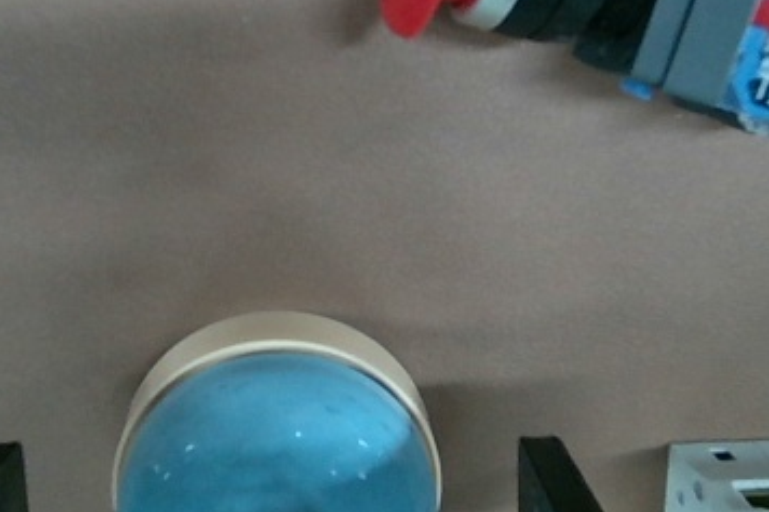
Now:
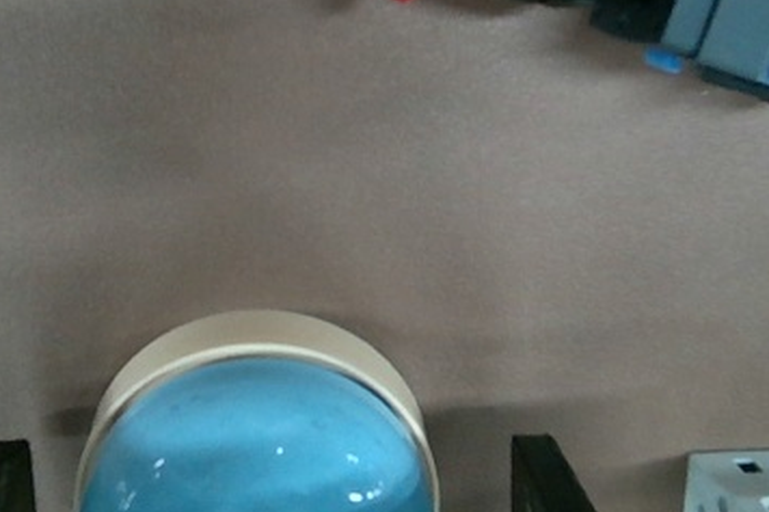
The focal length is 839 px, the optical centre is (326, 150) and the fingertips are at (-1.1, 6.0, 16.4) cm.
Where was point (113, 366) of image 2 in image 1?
[147, 360]
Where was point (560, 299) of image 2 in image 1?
[550, 301]
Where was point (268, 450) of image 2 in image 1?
[287, 434]
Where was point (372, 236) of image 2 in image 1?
[380, 244]
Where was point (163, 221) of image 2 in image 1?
[192, 230]
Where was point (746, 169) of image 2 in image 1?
[715, 184]
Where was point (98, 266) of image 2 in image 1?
[132, 272]
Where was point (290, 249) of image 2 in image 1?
[306, 256]
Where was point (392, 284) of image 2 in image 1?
[397, 287]
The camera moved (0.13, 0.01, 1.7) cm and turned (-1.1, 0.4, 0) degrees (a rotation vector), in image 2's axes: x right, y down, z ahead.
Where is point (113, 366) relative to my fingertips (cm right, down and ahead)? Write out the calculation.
Match in image 1: (147, 360)
Lens distortion: small
With the camera's turn undone = (147, 360) rotated by (1.1, -0.4, 0) degrees = (142, 343)
Shift in x = 142 - 113 = 29 px
Pixels from centre = 142 - 326 = -184 px
Depth = (focal length * move right - pixels from centre * move ahead) / shift = (839 * 0.13 - (-184) * 1.7) / 29 = (109.07 - (-312.8)) / 29 = 421.87 / 29 = 14.5 cm
Right of the camera = (x - centre x) * depth / focal length = (113 - 326) * 14.5 / 839 = -3.7 cm
Down from the camera = (y - centre y) * depth / focal length = (366 - 150) * 14.5 / 839 = 3.7 cm
Offset = (right, down, depth) - fingertips = (-3.7, 3.7, 14.5) - (-1.1, 6.0, 16.4) = (-2.6, -2.3, -1.9) cm
Would the fingertips close on that exact spot? no
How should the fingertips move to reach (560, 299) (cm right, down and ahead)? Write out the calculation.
Match in image 1: (550, 301)
Lens distortion: small
With the camera's turn undone = (550, 301) rotated by (1.1, -0.4, 0) degrees = (543, 284)
Shift in x = 543 - 560 = -17 px
Pixels from centre = 543 - 326 = 217 px
Depth = (focal length * move right - pixels from centre * move ahead) / shift = (839 * 0.13 - 217 * 1.7) / (-17) = (109.07 - 368.9) / (-17) = -259.83 / (-17) = 15.3 cm
Right of the camera = (x - centre x) * depth / focal length = (560 - 326) * 15.3 / 839 = 4.3 cm
Down from the camera = (y - centre y) * depth / focal length = (299 - 150) * 15.3 / 839 = 2.7 cm
Offset = (right, down, depth) - fingertips = (4.3, 2.7, 15.3) - (-1.1, 6.0, 16.4) = (5.4, -3.3, -1.1) cm
Would the fingertips close on that exact spot? no
